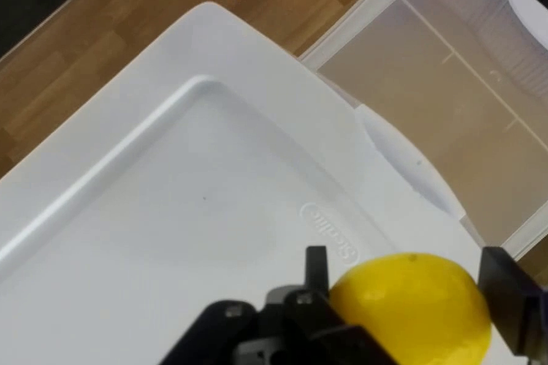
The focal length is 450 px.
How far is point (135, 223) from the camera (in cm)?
23.2
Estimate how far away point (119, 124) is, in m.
0.229
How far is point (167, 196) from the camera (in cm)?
23.2
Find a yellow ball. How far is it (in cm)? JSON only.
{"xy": [408, 294], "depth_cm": 15.0}
